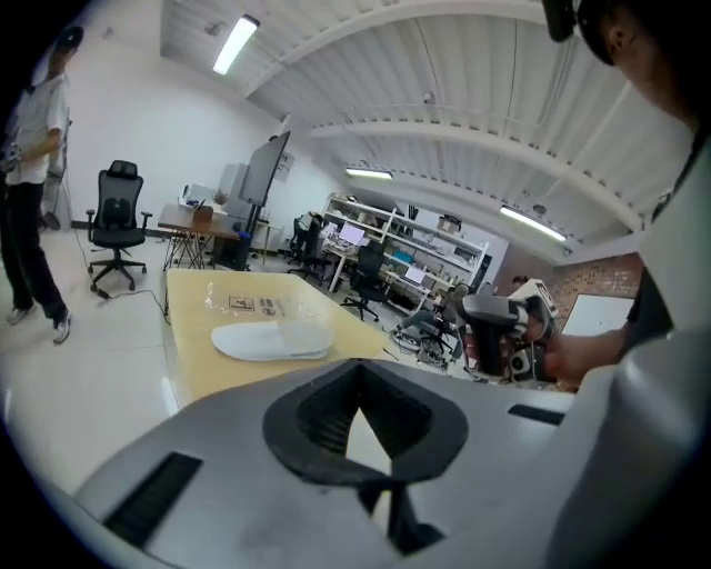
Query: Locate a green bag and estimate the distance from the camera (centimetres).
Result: This image doesn't seem to have a green bag in it.
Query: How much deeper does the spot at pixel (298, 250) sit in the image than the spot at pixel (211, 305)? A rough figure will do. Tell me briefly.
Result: Estimated 303 cm.
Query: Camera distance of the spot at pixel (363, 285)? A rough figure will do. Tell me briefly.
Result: About 256 cm.
